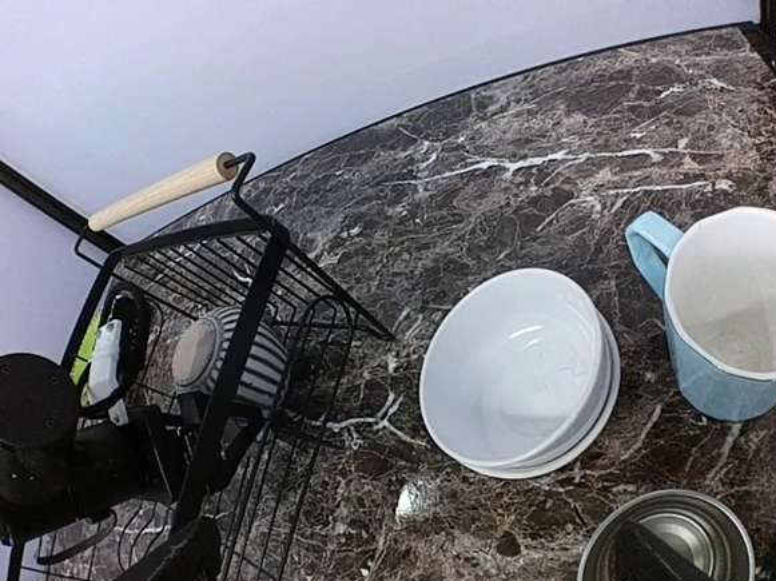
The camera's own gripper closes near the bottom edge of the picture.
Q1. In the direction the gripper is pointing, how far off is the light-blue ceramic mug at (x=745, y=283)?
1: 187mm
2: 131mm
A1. 2

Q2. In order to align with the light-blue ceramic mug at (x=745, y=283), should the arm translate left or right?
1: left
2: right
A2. 2

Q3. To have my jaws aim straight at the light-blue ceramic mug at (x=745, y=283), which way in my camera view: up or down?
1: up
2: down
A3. 1

